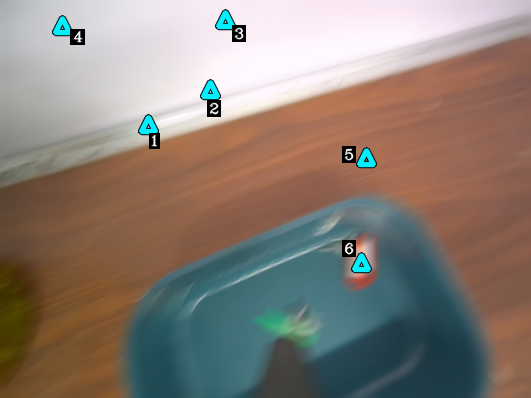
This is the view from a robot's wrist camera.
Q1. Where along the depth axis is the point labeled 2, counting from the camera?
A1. 30.0cm

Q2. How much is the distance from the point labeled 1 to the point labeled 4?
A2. 11.4cm

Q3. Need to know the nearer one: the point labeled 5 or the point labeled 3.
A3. the point labeled 3

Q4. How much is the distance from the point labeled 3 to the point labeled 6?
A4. 26.4cm

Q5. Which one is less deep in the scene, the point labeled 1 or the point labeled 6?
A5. the point labeled 6

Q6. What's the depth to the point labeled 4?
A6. 20.7cm

